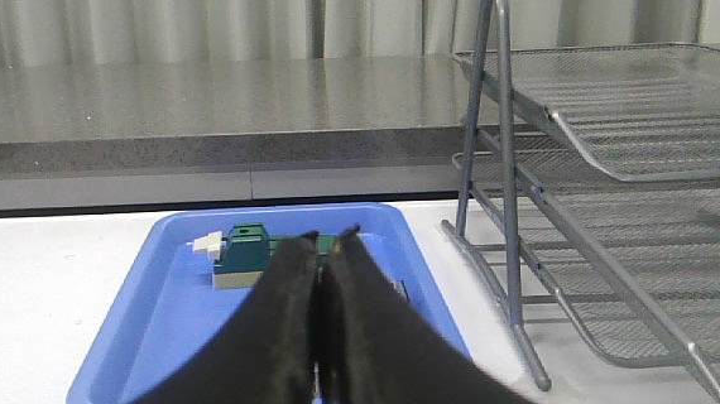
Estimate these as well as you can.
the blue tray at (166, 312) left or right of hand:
left
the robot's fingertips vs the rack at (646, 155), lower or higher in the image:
lower
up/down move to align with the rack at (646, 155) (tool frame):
down: 10.4 cm
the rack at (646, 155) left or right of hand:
right
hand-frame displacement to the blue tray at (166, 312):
left: 12.2 cm, down: 25.2 cm, forward: 34.6 cm
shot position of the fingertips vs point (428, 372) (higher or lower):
higher
